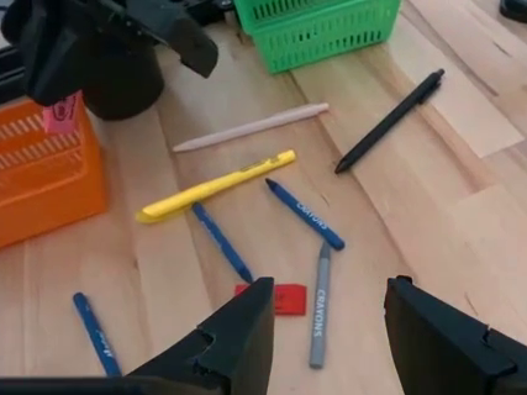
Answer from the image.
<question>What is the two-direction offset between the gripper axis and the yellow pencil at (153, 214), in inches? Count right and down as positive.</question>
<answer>(-4.9, +1.9)</answer>
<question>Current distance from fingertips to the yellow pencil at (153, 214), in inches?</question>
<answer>9.7</answer>
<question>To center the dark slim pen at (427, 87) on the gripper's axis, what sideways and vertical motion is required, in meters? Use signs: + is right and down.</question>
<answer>(+0.104, -0.045)</answer>
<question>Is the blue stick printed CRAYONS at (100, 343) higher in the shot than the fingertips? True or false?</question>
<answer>false</answer>
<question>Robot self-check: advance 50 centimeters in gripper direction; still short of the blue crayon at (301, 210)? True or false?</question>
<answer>false</answer>
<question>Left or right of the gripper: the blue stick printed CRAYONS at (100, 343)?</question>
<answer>left</answer>
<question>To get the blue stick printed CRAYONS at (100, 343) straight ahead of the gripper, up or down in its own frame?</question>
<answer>down</answer>
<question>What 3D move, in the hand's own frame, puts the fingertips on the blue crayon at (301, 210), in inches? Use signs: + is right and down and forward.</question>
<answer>(-0.3, +1.7, +7.7)</answer>
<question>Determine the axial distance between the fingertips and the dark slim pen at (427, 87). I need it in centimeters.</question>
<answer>27.7</answer>
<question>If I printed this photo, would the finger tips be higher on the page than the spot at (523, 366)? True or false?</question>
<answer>true</answer>
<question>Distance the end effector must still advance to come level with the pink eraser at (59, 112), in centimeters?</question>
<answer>21.9</answer>
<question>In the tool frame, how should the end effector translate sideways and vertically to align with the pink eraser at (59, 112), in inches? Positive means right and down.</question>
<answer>(-7.6, -1.1)</answer>
